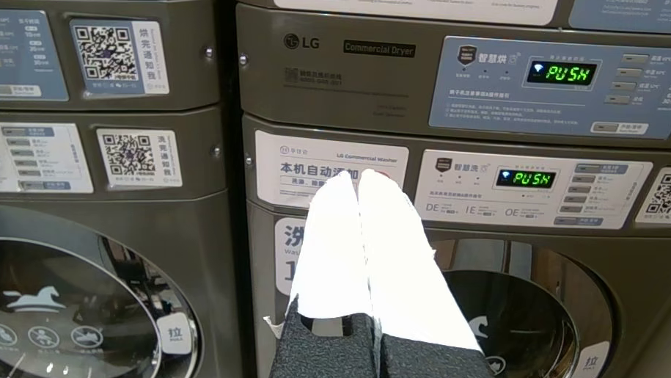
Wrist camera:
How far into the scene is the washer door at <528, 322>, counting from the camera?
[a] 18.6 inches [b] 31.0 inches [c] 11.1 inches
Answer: [b] 31.0 inches
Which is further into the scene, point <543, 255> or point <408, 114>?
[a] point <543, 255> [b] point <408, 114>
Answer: [a] point <543, 255>
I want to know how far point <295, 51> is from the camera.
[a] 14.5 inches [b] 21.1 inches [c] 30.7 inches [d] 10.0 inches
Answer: [b] 21.1 inches
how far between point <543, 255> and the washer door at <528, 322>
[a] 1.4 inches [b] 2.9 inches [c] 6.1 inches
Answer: [c] 6.1 inches
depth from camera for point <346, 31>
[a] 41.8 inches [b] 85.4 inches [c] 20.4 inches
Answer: [c] 20.4 inches
